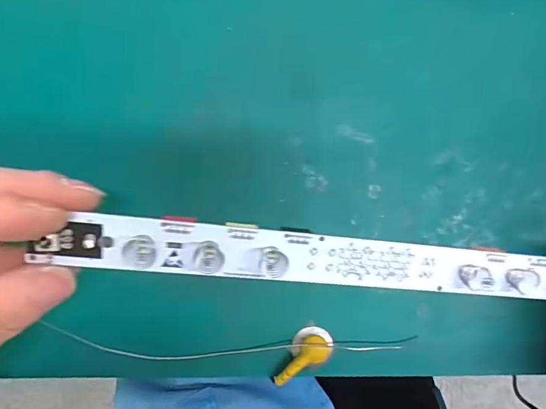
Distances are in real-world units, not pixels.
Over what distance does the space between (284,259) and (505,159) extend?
0.555ft

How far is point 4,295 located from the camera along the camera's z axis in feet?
0.53

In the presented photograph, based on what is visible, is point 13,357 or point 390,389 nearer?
point 13,357

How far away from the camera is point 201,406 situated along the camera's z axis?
0.39 m

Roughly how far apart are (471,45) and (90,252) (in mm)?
251

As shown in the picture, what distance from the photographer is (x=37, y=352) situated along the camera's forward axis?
24.8 centimetres

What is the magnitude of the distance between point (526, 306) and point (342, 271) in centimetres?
14.6

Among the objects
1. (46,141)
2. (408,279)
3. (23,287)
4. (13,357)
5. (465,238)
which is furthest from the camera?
(46,141)

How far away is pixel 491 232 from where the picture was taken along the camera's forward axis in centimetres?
27.2

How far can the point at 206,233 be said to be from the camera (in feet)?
0.59

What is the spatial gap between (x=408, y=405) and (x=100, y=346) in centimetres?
30.3

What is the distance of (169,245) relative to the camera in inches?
7.01

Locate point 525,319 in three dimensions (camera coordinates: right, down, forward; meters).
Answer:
(0.156, 0.071, 0.264)

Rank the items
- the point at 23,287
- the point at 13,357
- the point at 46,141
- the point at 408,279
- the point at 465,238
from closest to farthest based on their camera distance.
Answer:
the point at 23,287 → the point at 408,279 → the point at 13,357 → the point at 465,238 → the point at 46,141

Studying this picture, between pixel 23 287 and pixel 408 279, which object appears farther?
pixel 408 279

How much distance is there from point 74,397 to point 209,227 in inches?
37.76

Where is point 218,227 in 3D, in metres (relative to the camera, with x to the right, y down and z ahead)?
(-0.021, 0.010, 0.180)

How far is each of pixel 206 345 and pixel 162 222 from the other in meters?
0.12

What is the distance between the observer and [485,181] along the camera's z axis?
27.3 centimetres

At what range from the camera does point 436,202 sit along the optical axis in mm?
271

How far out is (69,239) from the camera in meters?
0.17

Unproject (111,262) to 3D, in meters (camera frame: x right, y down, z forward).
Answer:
(-0.062, 0.023, 0.175)
